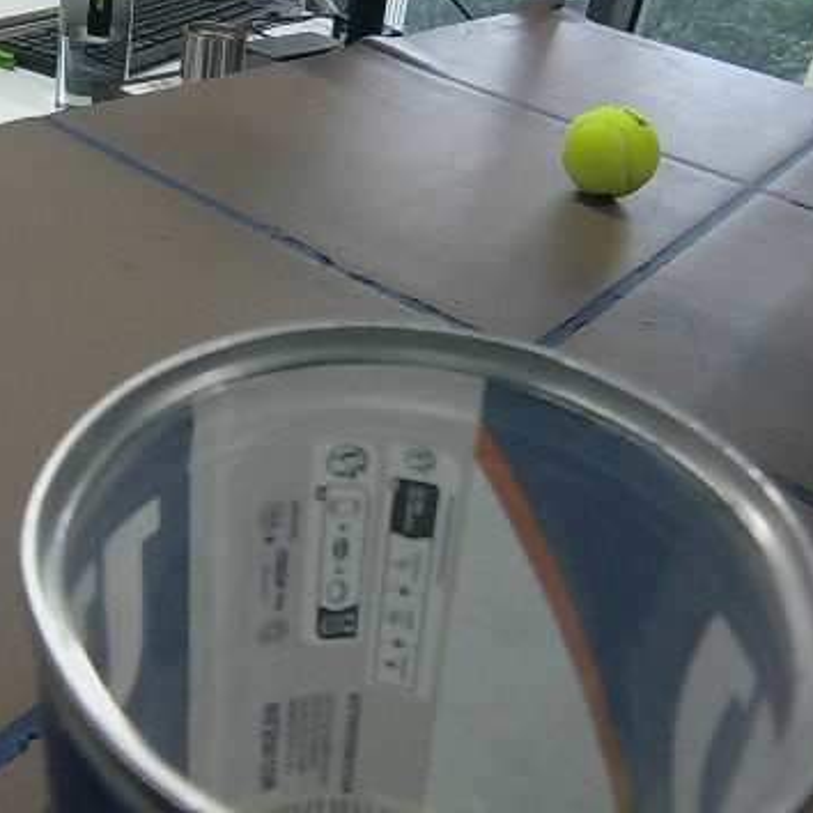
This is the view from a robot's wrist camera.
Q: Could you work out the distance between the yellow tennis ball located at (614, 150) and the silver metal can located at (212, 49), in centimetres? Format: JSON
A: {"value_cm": 37.8}
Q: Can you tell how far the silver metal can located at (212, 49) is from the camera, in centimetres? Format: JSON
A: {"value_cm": 95.5}
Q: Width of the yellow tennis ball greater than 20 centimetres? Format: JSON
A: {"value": false}
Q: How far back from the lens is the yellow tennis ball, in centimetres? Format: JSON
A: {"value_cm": 74.8}
